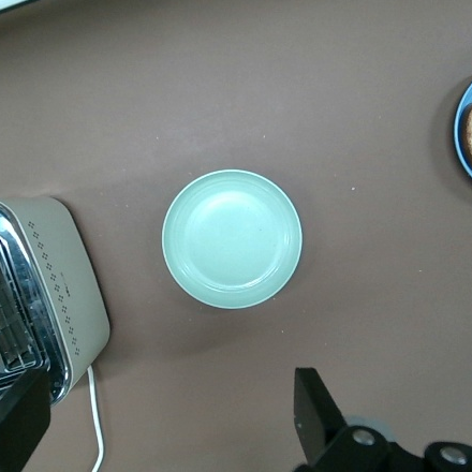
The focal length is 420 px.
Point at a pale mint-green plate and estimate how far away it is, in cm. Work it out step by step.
Pixel: (233, 225)
Opposite edges: (183, 288), (281, 190)
Size in the image = √((281 - 183)² + (288 - 190)²) = 139 px
True size ≈ 19.8 cm
Depth = focal length · true size / size in the image = 420 · 19.8 / 139 = 59.8 cm
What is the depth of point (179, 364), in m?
0.63
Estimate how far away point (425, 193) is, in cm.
59.3
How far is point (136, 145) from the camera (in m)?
0.61
